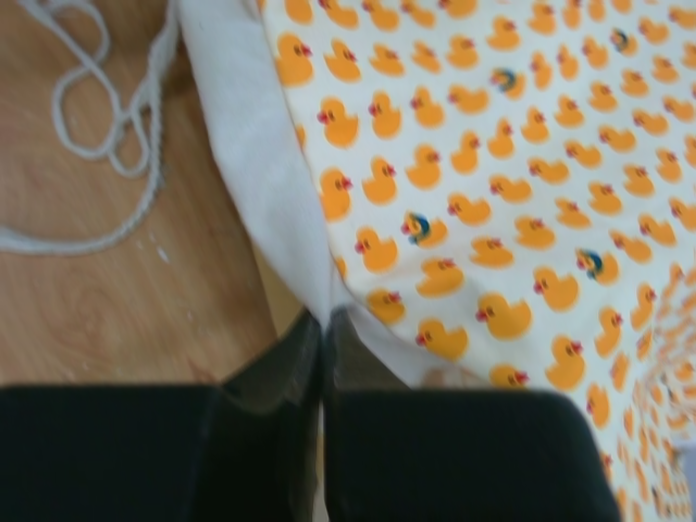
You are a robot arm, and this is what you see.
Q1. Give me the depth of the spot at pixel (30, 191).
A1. It's about 8.0 inches away.

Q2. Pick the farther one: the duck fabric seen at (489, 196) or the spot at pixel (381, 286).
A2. The duck fabric seen at (489, 196) is more distant.

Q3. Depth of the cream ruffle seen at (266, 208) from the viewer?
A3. I'd say 5.2 inches.

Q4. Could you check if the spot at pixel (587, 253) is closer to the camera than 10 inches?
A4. Yes.

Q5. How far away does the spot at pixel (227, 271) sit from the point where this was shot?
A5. Close to 10.1 inches.

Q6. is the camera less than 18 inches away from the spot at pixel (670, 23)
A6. Yes.

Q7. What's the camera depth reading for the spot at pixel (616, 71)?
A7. Approximately 8.0 inches.

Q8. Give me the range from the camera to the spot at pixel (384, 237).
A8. 5.6 inches from the camera.

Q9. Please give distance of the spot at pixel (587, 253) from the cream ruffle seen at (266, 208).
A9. About 4.5 inches.

